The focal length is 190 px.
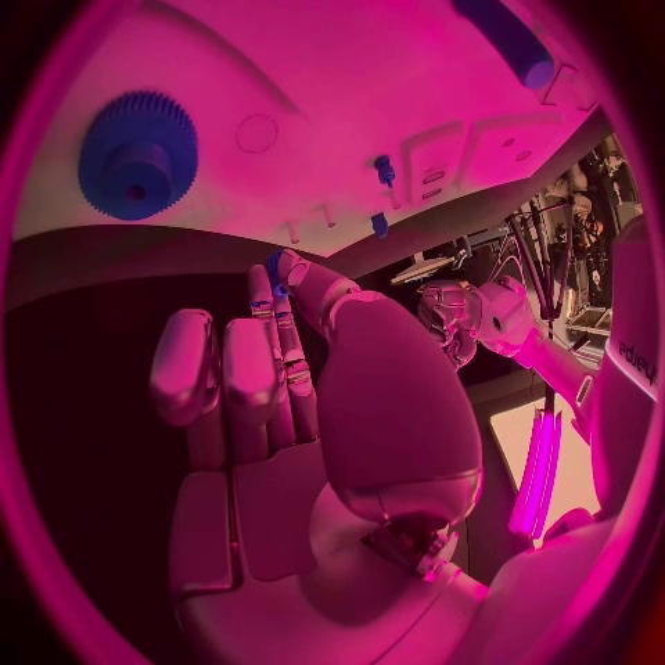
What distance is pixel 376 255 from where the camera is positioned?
18.77 inches

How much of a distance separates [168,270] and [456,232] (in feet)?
2.076

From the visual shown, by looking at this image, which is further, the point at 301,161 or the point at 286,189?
the point at 286,189

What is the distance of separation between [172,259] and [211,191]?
103mm

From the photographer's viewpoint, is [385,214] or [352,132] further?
[385,214]

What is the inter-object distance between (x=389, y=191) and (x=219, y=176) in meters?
0.167

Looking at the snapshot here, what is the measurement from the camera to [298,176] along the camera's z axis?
12.1 centimetres

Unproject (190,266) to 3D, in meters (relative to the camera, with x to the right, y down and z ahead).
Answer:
(-0.164, -0.063, 0.184)

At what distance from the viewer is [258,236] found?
182mm

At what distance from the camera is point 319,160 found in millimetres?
111

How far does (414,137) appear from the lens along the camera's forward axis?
10.2 cm

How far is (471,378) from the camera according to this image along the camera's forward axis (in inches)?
87.91

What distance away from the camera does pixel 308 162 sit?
110 millimetres

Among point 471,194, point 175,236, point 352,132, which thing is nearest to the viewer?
point 352,132

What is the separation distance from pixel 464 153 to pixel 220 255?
0.275m

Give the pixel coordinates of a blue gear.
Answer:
(136,154)

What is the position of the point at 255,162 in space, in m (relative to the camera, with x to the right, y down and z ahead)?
(-0.045, -0.085, 0.093)

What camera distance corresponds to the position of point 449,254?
4.273 feet
